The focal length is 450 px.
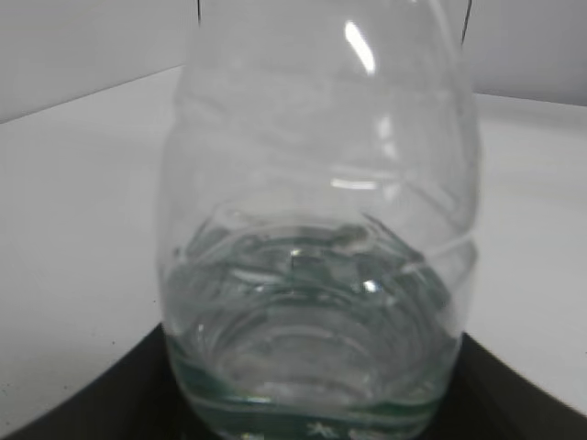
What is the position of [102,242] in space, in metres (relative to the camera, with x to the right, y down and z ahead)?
(-0.106, 0.021, 0.251)

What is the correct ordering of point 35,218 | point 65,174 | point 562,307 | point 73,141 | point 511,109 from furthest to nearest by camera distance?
point 511,109 > point 73,141 > point 65,174 > point 35,218 > point 562,307

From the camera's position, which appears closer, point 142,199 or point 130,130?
point 142,199

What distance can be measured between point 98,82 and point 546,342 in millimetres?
507

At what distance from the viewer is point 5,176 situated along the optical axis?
318 millimetres

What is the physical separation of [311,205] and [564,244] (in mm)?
152

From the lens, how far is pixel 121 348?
18.3 cm

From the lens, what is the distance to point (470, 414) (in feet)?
0.25

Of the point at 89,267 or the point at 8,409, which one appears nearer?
the point at 8,409

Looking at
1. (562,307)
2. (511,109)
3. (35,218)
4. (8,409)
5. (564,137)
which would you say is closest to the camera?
(8,409)

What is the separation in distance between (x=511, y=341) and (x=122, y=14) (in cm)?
53.4

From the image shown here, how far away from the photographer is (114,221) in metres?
0.27

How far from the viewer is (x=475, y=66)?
612 millimetres

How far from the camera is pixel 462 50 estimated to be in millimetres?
612

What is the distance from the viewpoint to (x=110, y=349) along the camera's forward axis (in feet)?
0.60

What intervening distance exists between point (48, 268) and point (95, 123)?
23.4cm

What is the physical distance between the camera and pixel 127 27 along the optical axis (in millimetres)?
549

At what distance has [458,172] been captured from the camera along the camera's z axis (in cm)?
35.4

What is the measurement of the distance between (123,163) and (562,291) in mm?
300

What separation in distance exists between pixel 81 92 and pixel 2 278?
1.104 feet

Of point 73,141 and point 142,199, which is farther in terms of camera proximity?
point 73,141

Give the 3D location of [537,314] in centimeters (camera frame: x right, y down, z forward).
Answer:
(11.4, 5.1, 21.3)

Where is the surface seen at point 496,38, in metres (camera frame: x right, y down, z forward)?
(0.262, -0.215, 0.586)
